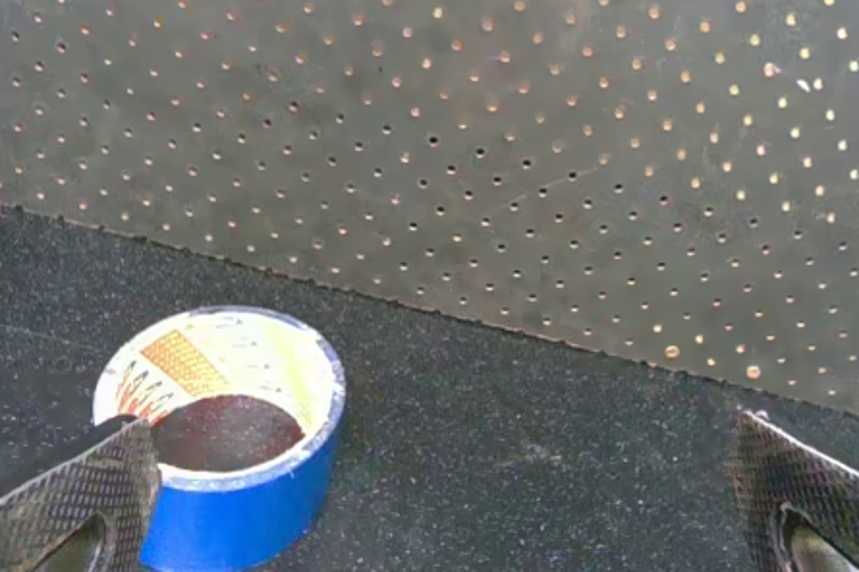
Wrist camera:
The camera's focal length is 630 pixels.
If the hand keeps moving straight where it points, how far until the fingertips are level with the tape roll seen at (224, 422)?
about 132 mm

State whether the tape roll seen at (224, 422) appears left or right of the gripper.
left

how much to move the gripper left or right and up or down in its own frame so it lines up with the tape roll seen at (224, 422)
left: 101 mm, down: 135 mm

